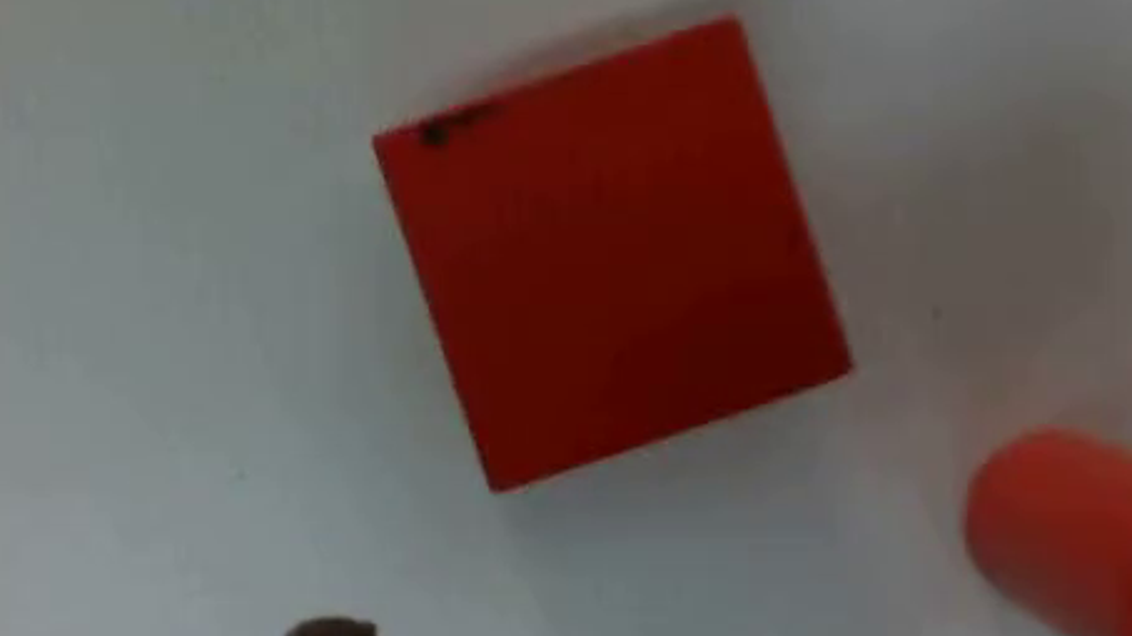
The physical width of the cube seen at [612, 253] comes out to 4.9 centimetres.
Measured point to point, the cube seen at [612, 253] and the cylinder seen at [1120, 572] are 7.3 centimetres apart.
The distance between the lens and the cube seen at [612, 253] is 19.3 centimetres.
